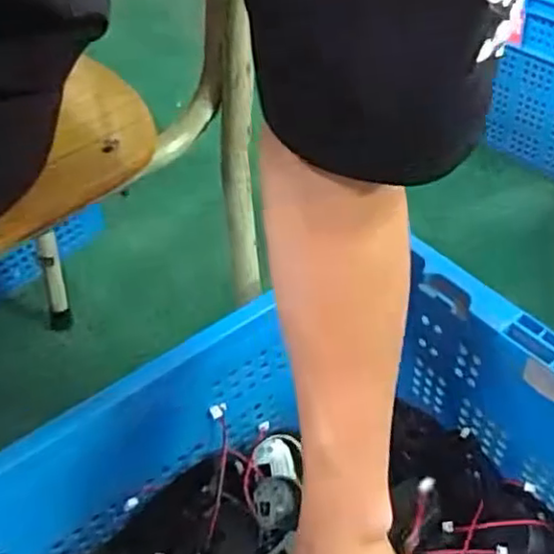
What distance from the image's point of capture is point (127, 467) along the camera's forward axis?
51.9cm

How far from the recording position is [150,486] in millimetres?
536

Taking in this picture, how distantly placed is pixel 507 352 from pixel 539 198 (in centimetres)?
68.0

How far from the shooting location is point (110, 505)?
523mm

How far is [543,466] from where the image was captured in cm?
49.5

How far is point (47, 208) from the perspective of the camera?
1.363 ft

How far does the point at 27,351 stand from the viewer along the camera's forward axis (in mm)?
977

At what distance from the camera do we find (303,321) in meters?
0.36

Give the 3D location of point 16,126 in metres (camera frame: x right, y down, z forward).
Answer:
(-0.158, -0.096, 0.432)

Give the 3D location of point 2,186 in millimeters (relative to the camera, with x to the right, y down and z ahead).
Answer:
(-167, -58, 436)

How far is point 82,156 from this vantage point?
0.44m

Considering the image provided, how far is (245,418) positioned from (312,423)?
0.22 m

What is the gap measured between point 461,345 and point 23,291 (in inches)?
27.61

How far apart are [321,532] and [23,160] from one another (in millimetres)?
298

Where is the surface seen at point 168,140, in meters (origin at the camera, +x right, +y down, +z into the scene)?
(-0.073, -0.098, 0.472)

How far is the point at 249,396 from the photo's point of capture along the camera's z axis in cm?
56.3

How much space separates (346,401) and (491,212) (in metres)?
0.85
